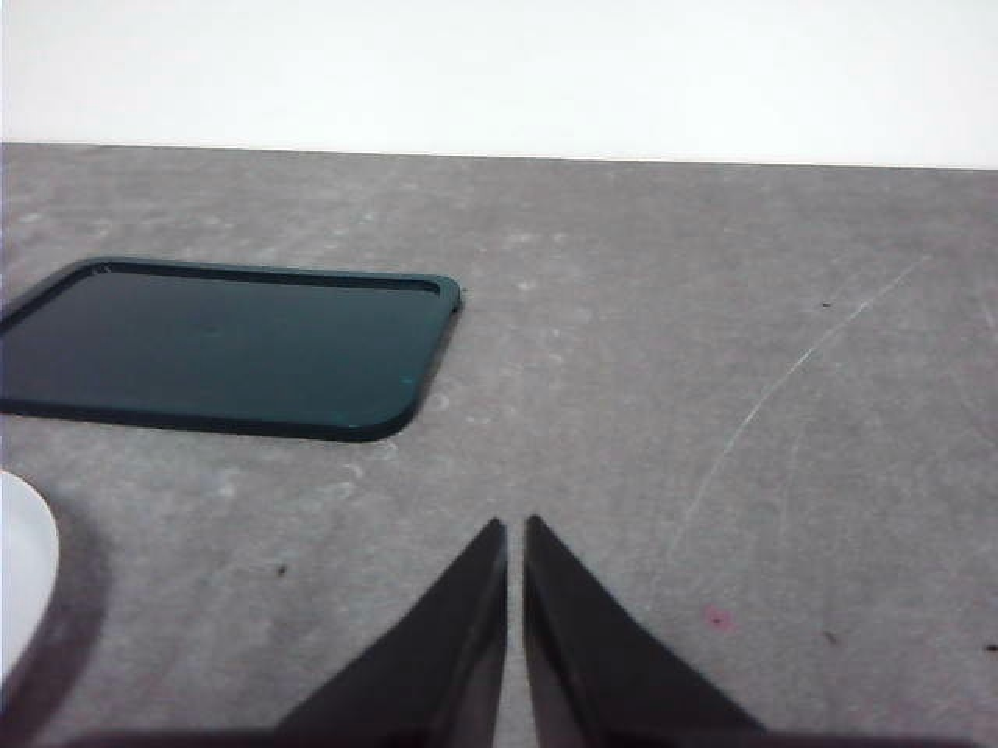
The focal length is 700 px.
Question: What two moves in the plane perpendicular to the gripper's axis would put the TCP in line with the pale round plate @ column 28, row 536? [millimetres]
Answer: Go 183 millimeters to the left and 83 millimeters down.

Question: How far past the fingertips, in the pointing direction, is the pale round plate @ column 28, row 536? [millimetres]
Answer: Approximately 122 millimeters.

